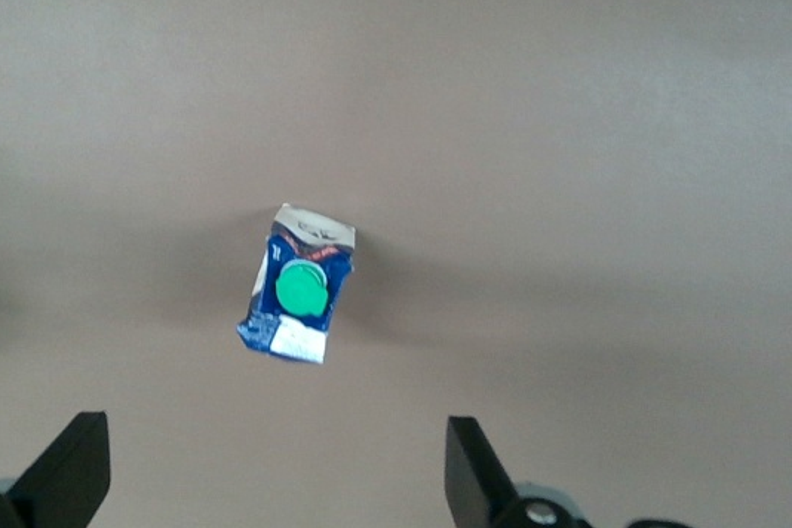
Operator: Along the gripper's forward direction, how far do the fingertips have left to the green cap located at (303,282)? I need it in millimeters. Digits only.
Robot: 206
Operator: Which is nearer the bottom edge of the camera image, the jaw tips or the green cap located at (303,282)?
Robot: the jaw tips
